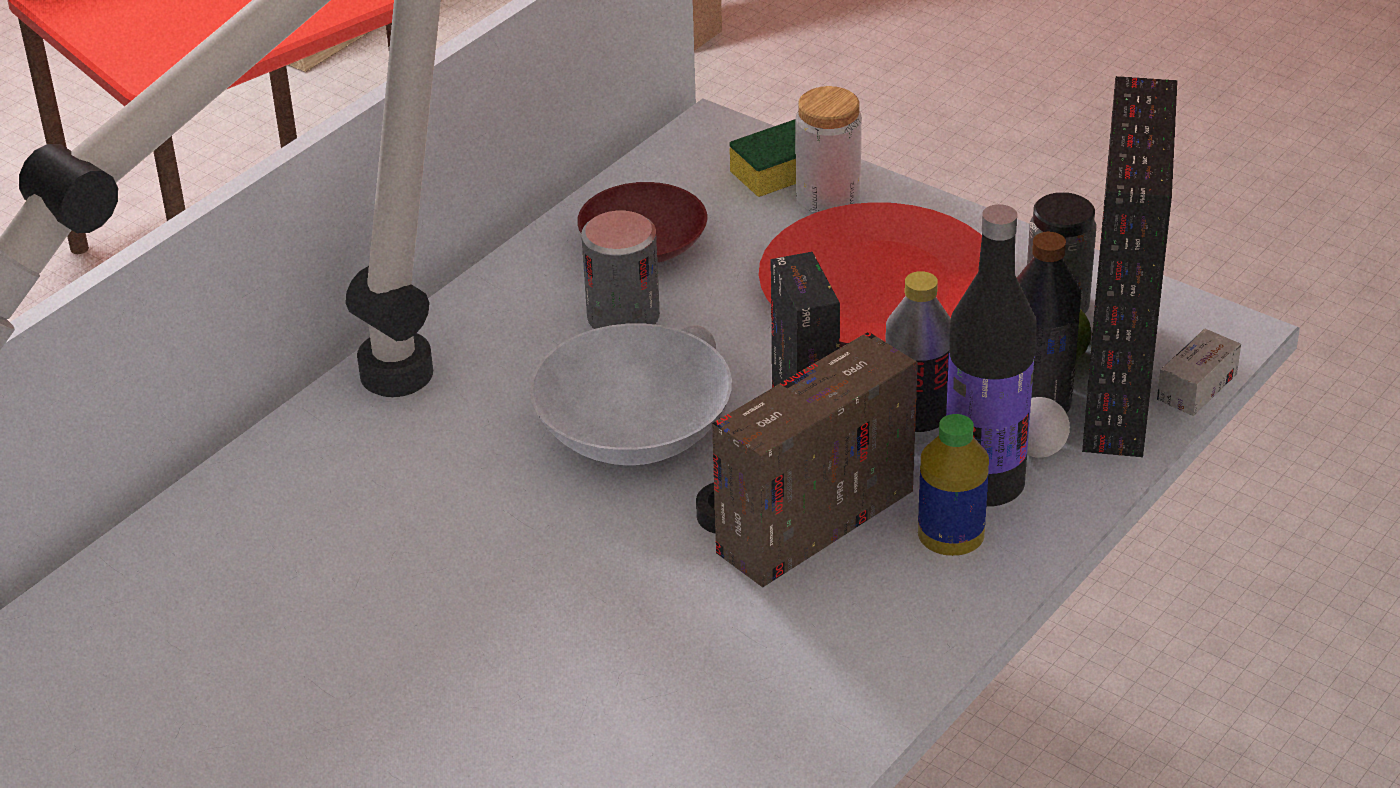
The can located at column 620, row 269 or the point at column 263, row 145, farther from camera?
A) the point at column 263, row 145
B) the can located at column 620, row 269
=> A
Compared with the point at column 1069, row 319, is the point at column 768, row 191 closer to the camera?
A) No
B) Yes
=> A
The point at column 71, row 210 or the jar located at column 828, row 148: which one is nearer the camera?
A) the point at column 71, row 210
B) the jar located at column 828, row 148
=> A
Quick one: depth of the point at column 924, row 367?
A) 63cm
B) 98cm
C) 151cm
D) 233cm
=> D
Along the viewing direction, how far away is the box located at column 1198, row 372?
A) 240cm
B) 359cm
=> A
